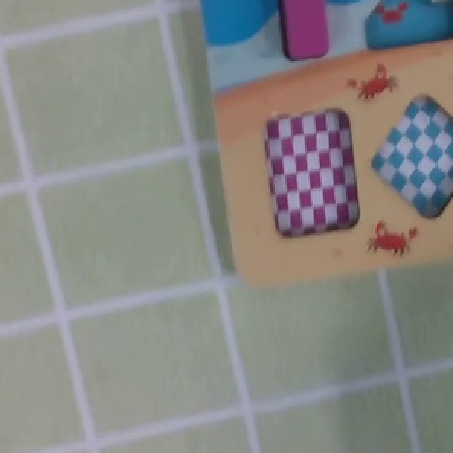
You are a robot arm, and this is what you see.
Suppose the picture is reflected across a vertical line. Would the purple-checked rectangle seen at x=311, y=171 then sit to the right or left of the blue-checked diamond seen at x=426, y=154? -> Right
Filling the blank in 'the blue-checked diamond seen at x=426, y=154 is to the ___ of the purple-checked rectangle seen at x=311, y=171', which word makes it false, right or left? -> Left
